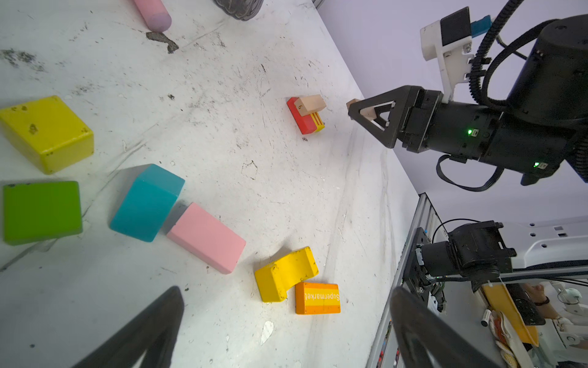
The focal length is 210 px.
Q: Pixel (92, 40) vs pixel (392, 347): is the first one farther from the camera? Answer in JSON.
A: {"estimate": false}
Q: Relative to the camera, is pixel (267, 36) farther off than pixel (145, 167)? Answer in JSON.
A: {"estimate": true}
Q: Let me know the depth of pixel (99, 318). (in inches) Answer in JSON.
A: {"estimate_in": 5.1}
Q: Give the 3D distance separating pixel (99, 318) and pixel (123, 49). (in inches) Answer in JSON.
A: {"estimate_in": 8.6}
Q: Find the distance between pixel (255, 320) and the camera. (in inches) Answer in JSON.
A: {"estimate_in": 7.5}
